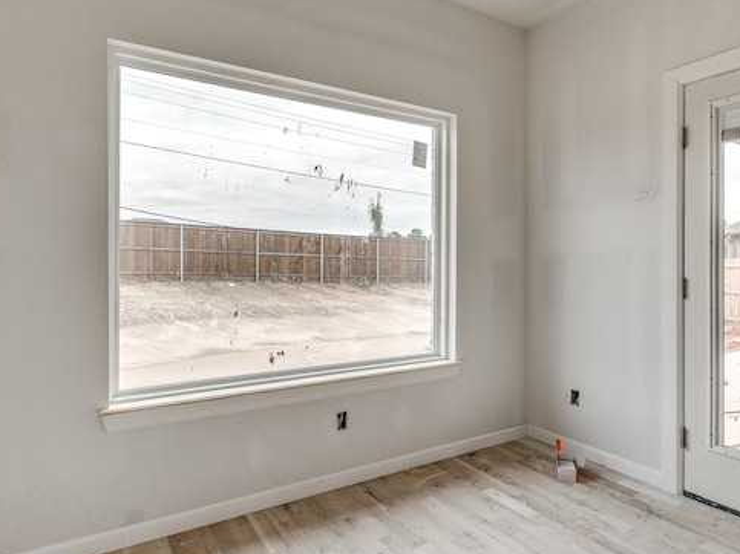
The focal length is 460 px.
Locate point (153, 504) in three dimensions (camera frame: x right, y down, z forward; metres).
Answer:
(-0.96, 1.00, 1.93)

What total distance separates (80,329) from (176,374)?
18.6 inches

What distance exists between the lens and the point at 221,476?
6.90 feet

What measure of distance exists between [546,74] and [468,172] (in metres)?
0.89

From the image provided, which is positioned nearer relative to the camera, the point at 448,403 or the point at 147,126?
the point at 147,126

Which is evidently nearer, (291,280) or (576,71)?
(291,280)

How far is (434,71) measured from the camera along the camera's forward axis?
9.23ft

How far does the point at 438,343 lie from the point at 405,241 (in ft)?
2.29

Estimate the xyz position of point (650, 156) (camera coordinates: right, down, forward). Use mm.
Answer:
(1510, -655, 2649)

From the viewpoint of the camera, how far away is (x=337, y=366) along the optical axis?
2558 mm

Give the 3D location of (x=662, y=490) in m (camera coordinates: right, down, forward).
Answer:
(1.53, 1.13, 2.58)

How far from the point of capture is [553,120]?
10.2ft

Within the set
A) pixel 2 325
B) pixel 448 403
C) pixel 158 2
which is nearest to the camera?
pixel 2 325

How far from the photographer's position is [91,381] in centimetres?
178

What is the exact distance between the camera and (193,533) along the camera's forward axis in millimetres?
1993

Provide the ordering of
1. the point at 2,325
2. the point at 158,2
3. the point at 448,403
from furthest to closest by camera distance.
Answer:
the point at 448,403
the point at 158,2
the point at 2,325

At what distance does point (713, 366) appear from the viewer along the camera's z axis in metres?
2.45

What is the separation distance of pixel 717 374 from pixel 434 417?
1442mm

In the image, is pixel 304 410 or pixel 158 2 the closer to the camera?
pixel 158 2

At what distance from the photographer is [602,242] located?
2.88 metres

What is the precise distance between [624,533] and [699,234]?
148 centimetres

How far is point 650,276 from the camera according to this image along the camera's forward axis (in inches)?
105

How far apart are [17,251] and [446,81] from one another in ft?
8.06
